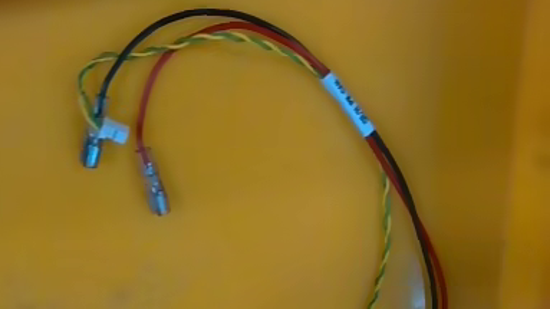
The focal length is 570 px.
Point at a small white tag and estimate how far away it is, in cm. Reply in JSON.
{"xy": [353, 111], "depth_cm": 17.6}
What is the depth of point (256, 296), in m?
0.21
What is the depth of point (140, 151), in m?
0.18
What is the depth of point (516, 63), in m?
0.17
